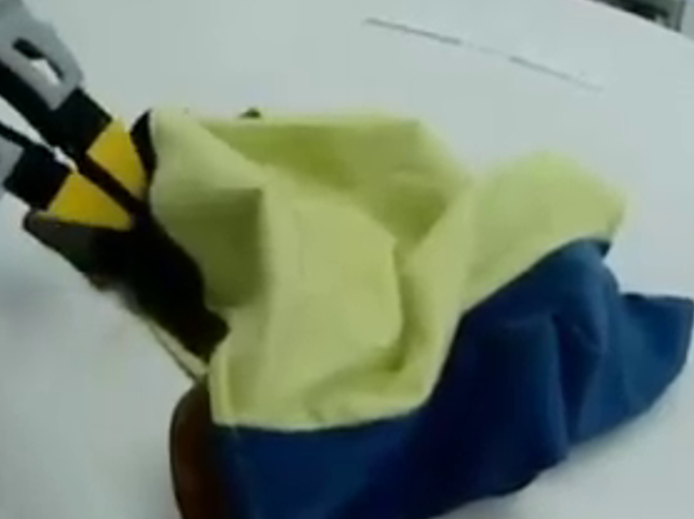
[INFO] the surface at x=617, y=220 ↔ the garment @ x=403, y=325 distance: 13.0 cm
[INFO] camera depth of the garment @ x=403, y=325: 17.0 cm
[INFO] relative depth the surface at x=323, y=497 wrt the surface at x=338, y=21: -44.9 cm
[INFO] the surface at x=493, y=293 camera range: 20.2 cm
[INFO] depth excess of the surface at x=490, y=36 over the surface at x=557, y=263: 37.7 cm
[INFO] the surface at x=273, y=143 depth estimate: 24.7 cm
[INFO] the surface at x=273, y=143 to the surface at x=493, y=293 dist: 12.3 cm
